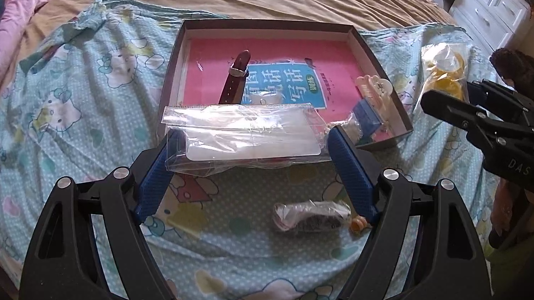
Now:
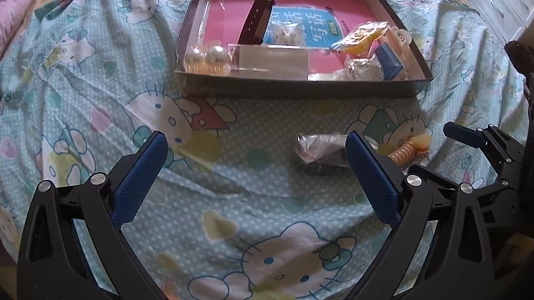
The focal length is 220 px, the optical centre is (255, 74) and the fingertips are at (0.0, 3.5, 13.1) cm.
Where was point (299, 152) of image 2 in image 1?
[277, 221]
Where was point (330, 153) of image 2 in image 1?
[304, 220]
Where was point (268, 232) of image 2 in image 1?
[251, 288]
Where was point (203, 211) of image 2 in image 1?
[195, 271]
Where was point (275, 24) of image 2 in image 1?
[253, 94]
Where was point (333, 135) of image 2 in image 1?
[308, 205]
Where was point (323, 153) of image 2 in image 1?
[298, 222]
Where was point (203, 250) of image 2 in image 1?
out of view
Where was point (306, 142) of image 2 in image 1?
[283, 212]
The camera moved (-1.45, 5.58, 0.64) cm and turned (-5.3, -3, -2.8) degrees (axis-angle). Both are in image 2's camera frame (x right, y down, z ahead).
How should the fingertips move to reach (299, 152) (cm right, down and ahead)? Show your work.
Match in image 1: (277, 221)
Lens distortion: too large to triangulate
Depth ~ 17.4 cm
Right of the camera ~ 3.7 cm
Down from the camera ~ 6.6 cm
From the fingertips = (right, down, depth) - fingertips = (3.7, 6.6, 17.4) - (0.0, 3.5, 13.1) = (3.7, 3.1, 4.3) cm
Between the fingers? no
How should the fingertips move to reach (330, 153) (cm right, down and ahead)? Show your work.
Match in image 1: (304, 220)
Lens distortion: too large to triangulate
Depth ~ 16.7 cm
Right of the camera ~ 6.2 cm
Down from the camera ~ 6.6 cm
From the fingertips = (right, down, depth) - fingertips = (6.2, 6.6, 16.7) - (0.0, 3.5, 13.1) = (6.2, 3.1, 3.6) cm
Between the fingers? no
